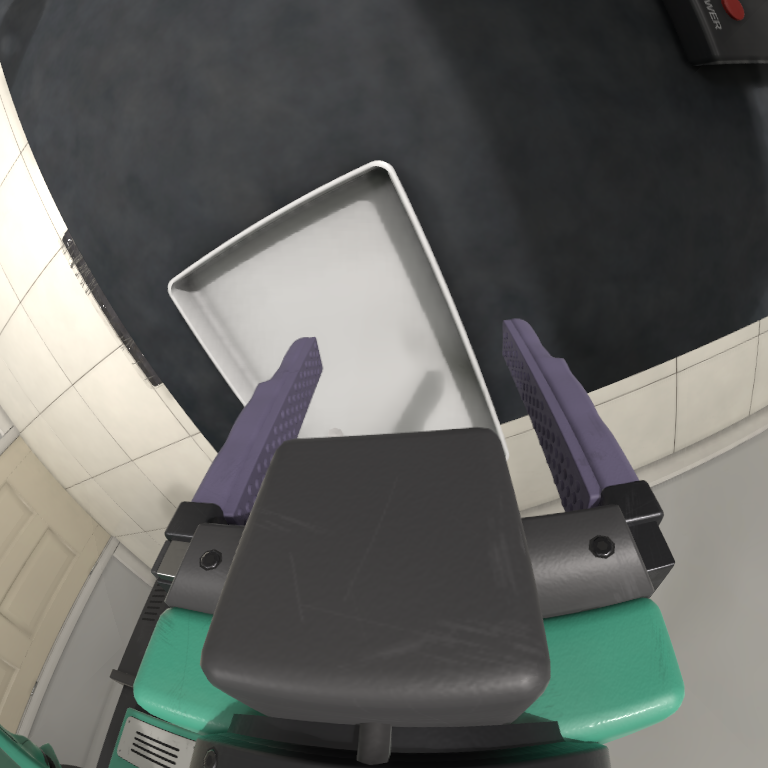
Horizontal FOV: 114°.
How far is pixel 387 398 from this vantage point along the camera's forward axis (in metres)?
0.261

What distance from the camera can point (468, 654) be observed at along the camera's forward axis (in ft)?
0.082

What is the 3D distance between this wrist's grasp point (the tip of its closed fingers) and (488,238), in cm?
8.9

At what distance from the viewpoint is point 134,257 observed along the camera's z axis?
218 mm

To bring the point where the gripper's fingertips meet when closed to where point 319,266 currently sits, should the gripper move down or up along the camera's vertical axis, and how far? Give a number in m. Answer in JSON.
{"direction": "up", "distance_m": 0.051}

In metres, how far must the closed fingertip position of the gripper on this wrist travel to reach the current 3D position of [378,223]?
0.080

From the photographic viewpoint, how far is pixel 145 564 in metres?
1.857

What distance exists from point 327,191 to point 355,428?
162mm

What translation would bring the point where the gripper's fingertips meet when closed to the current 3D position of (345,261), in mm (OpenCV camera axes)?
(-34, -53, 46)

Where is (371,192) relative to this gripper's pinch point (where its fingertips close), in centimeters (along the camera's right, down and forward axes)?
(-1.8, -8.7, 2.5)

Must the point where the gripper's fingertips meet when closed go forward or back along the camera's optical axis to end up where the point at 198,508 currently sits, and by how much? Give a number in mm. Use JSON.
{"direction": "back", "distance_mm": 86}

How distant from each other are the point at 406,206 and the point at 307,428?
0.172m

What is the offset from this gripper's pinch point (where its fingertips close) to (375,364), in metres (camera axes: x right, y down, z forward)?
(-0.017, 0.005, 0.081)

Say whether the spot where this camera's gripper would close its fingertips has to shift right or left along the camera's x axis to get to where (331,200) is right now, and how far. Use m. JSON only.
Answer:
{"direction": "left", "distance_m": 0.040}

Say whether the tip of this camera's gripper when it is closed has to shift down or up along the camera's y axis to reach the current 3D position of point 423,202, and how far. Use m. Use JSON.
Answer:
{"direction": "up", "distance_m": 0.083}

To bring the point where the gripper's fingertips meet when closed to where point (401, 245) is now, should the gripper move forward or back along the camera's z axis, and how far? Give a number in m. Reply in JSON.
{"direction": "forward", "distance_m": 0.040}

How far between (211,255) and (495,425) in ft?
0.662

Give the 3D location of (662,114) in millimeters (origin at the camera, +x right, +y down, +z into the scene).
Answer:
(167, -161, 148)

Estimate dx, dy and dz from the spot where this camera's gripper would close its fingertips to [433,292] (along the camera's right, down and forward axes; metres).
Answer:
(0.017, -0.036, 0.053)

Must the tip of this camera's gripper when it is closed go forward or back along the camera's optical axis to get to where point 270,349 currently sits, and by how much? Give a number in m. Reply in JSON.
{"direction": "forward", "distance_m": 0.079}
